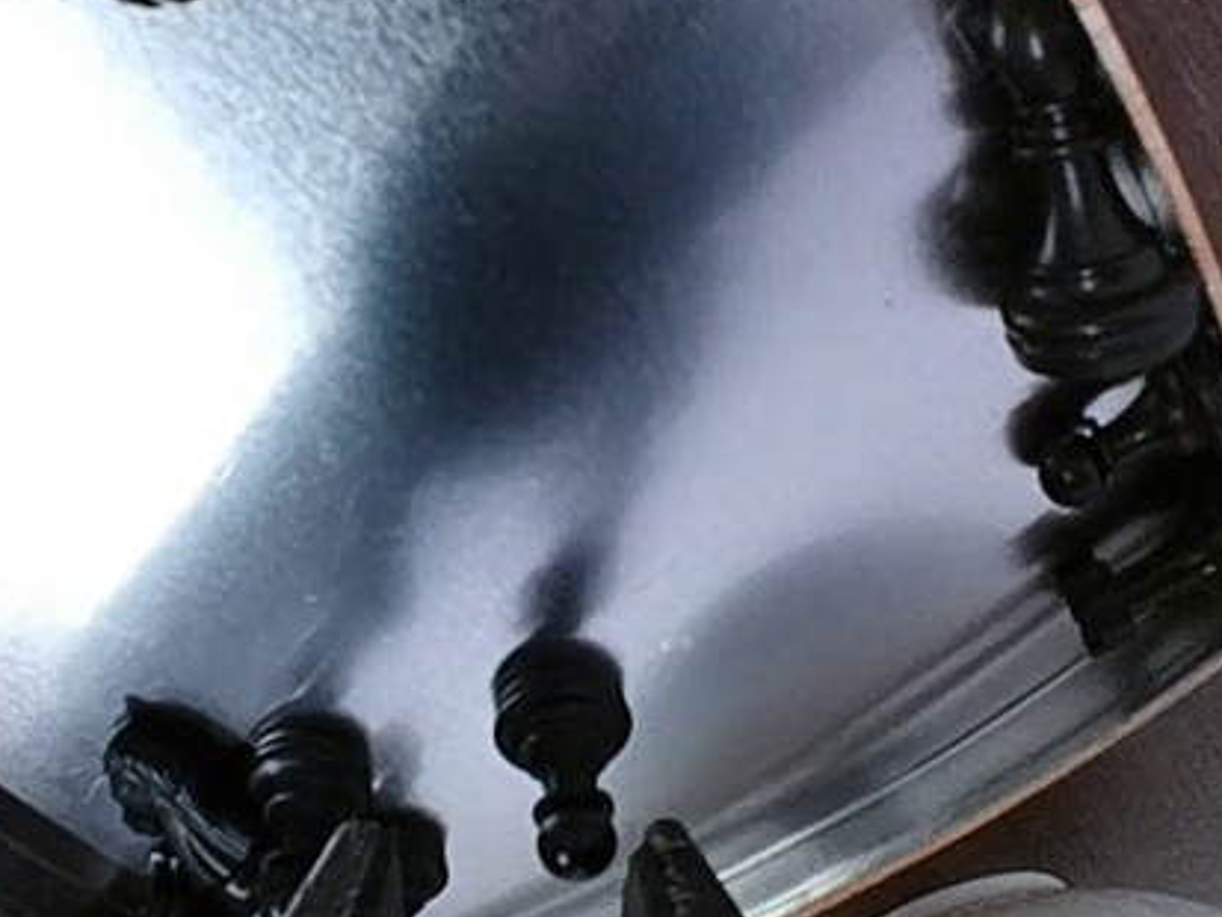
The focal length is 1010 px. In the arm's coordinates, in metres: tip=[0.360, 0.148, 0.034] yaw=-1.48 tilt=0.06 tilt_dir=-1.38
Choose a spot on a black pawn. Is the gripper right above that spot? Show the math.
Black pawn: at (563, 726)
Going straight down, the gripper lands at: (510, 818)
Error right in the image ≈ 0.006 m
Error up in the image ≈ 0.004 m
Image right, in the arm's axes = (cos(yaw), sin(yaw)) = (cos(-1.48), sin(-1.48)) = (0.091, -0.996)
Image up, in the arm's axes = (-sin(yaw), cos(yaw)) = (0.996, 0.091)
Move = error right * image right + error up * image up = 0.006 * (0.091, -0.996) + 0.004 * (0.996, 0.091) = (0.005, -0.006) m
New position = tip + move = (0.360, 0.148) + (0.005, -0.006) = (0.365, 0.142) m
Distance to move = sqrt(0.005^2 + (-0.006)^2) = 0.008 m
Lined up (within 0.02 m)? 0.008 < 0.02, so yes
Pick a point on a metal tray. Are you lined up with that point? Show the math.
Metal tray: at (395, 288)
Going straight down, the gripper lands at: (510, 818)
Error right in the image ≈ -0.009 m
Error up in the image ≈ 0.054 m
Image right, in the arm's axes = (cos(yaw), sin(yaw)) = (cos(-1.48), sin(-1.48)) = (0.091, -0.996)
Image up, in the arm's axes = (-sin(yaw), cos(yaw)) = (0.996, 0.091)
Move = error right * image right + error up * image up = -0.009 * (0.091, -0.996) + 0.054 * (0.996, 0.091) = (0.053, 0.014) m
New position = tip + move = (0.360, 0.148) + (0.053, 0.014) = (0.413, 0.162) m
Distance to move = sqrt(0.053^2 + 0.014^2) = 0.055 m
Lined up (within 0.02 m)? 0.055 >= 0.02, so no
